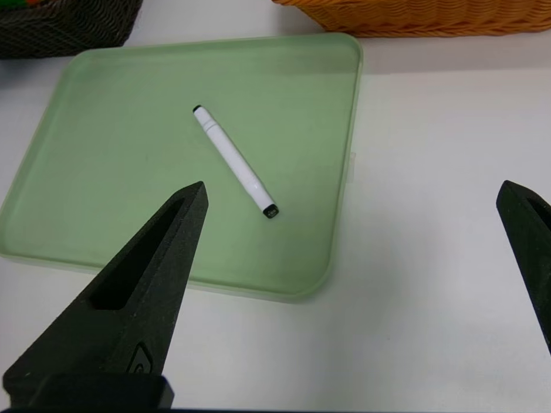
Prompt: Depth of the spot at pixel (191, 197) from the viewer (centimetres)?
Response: 11.1

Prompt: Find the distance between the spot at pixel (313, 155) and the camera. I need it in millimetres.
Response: 354

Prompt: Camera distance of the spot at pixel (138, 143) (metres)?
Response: 0.436

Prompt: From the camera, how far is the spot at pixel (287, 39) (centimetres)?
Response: 41.0

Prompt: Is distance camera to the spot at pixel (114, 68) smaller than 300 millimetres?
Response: No

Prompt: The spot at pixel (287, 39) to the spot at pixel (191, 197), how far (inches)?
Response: 13.7

